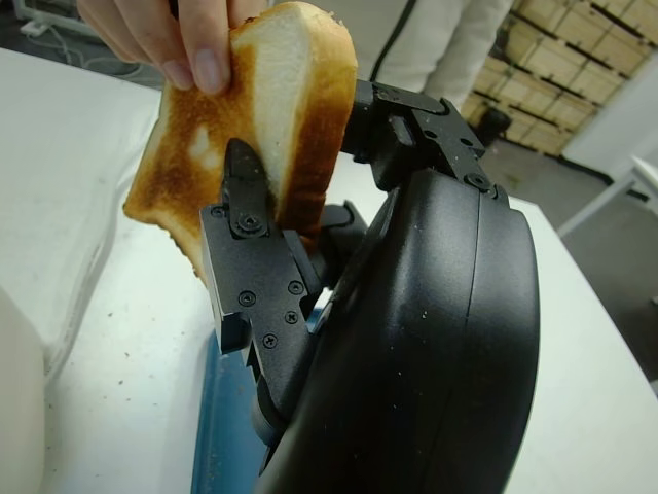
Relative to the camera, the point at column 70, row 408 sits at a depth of 17 cm.
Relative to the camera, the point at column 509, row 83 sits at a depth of 247 cm.
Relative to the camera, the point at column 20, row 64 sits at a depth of 35 cm.
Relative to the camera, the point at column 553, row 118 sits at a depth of 268 cm.
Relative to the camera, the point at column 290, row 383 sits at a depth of 6 cm.
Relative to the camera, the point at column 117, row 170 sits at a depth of 30 cm.
